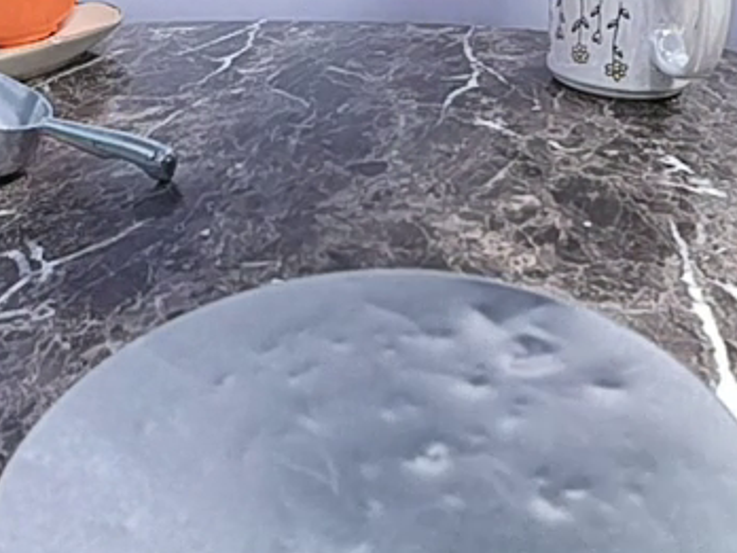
Input: Let me check the distance from the surface at (81,433) to the surface at (202,543). Tell me briefly.
Output: It's about 2.1 centimeters.
Input: Tell me the distance between the camera and the surface at (630,484). Tell me briefly.
Output: I'd estimate 6.5 centimeters.
Input: Compare the surface at (134,528) with the surface at (320,151): which one is closer to the camera? Tell me briefly.
Output: the surface at (134,528)
Input: How much distance separates the camera from the surface at (81,433)? Tell me briefly.
Output: About 7.4 centimeters from the camera.
Input: Distance from camera to the surface at (390,437): does it exceed 20 centimeters?
Output: no
